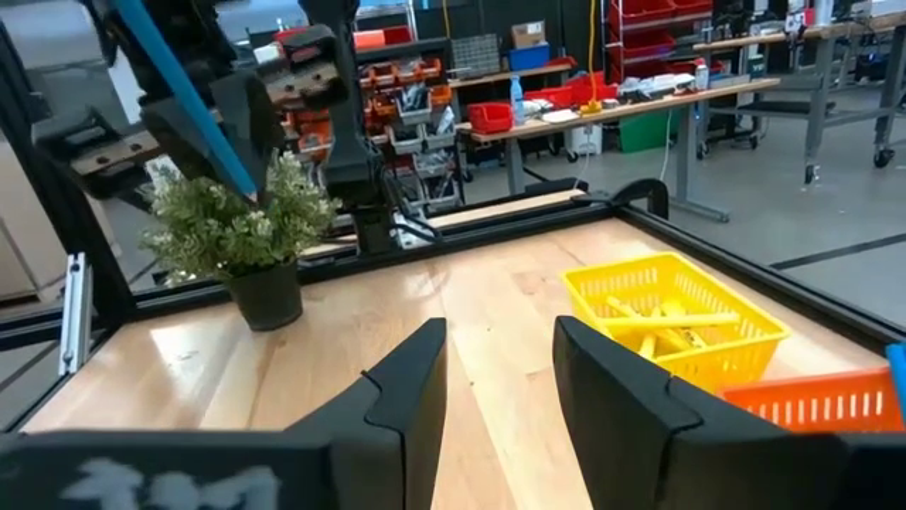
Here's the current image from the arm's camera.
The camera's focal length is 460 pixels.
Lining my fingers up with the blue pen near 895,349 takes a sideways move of 23.7 cm right.
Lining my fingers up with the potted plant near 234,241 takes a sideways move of 23.2 cm left.
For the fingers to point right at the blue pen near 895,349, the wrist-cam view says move down.
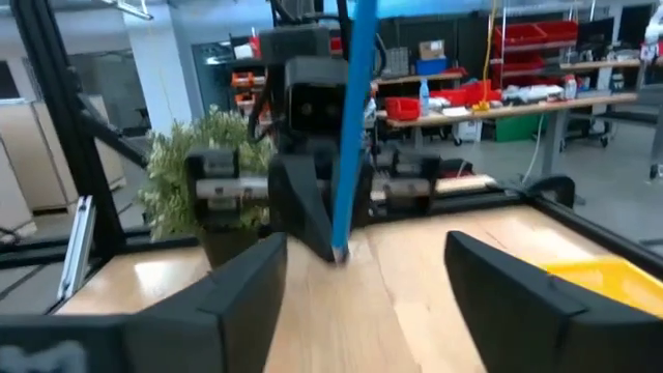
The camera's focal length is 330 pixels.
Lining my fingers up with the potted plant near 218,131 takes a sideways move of 15.2 cm left.
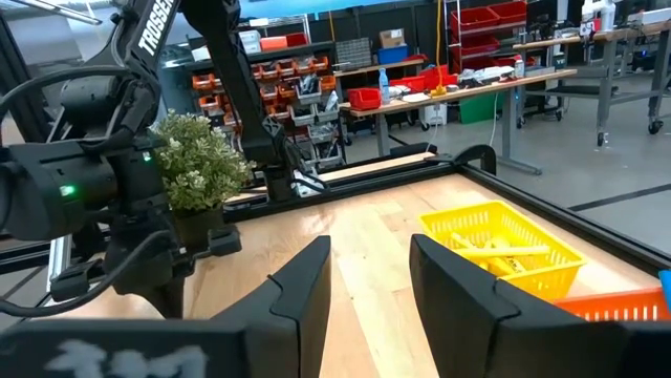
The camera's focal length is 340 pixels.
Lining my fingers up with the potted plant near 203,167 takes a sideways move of 19.9 cm left.
